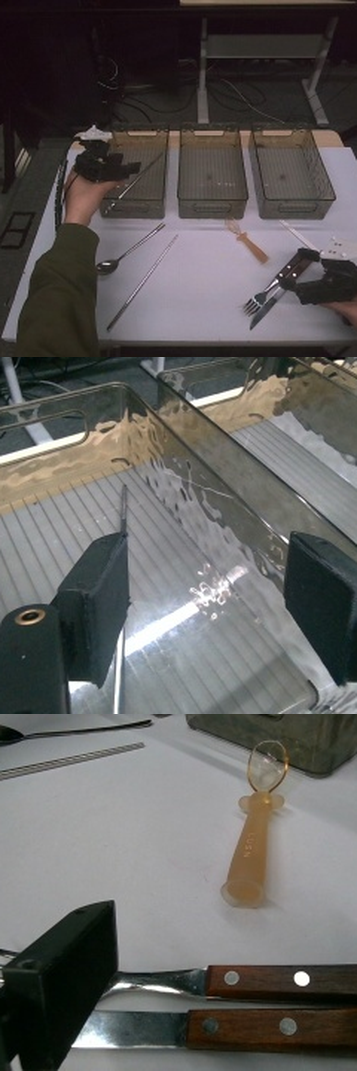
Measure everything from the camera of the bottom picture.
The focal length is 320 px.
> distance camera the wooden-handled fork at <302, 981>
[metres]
0.117 metres.
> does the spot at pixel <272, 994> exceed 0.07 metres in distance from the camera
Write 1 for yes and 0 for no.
1
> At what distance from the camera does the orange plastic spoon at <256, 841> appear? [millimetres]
166 millimetres.
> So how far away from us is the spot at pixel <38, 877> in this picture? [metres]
0.202 metres.
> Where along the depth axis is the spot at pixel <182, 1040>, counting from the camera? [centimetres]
11.7 centimetres.
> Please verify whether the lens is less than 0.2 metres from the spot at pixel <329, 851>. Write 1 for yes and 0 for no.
1
